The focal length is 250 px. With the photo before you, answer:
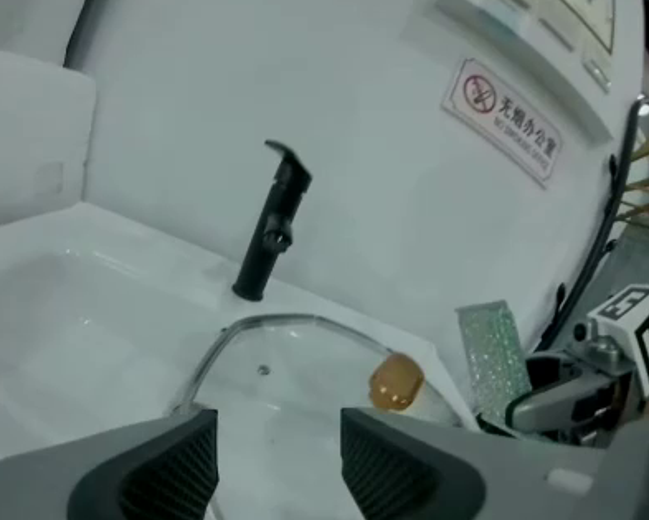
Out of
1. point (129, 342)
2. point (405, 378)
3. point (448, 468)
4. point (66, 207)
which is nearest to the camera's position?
point (448, 468)

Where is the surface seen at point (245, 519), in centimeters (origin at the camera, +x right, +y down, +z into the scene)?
(-7.1, 26.5, 16.7)

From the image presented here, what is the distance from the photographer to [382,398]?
16.0 centimetres

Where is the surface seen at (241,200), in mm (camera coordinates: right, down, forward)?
(-131, -99, 387)

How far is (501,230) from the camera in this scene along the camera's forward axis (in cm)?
42.6

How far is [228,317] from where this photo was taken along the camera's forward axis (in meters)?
0.28

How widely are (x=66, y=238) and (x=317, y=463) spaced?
460 mm

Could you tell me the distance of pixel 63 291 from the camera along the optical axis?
8.72 inches

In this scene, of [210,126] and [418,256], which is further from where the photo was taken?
[418,256]

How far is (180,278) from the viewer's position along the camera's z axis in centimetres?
29.5

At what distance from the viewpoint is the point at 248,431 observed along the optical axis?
252mm

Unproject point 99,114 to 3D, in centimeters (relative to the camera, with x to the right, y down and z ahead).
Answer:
(-39.4, -28.7, 32.1)

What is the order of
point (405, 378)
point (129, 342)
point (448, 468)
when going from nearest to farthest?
point (448, 468), point (405, 378), point (129, 342)

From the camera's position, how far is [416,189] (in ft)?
1.32

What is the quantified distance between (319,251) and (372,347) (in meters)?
0.17

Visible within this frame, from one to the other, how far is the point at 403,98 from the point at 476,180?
179 millimetres

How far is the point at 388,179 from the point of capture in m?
0.40

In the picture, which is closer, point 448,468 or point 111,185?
point 448,468

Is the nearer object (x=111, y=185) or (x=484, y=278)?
(x=111, y=185)

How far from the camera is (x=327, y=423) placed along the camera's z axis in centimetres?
30.6

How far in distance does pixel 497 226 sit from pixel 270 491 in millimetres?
535

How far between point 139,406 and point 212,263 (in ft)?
0.73

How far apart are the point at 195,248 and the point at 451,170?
1.426 ft
